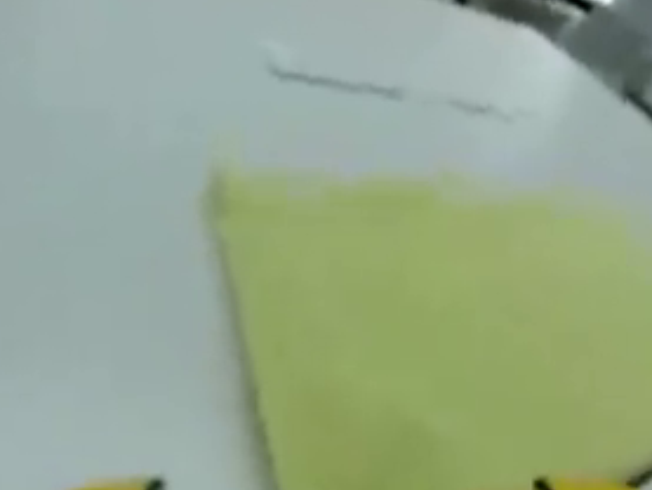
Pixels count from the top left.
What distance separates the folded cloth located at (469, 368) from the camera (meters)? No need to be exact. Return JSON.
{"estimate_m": 0.22}
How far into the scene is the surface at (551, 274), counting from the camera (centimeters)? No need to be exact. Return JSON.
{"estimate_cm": 29}
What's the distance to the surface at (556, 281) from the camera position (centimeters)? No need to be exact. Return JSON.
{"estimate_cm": 29}
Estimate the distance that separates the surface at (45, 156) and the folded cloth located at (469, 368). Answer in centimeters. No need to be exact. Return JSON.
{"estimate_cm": 26}
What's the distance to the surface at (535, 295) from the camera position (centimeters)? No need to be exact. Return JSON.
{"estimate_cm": 27}
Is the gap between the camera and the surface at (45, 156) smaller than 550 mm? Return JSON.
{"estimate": true}
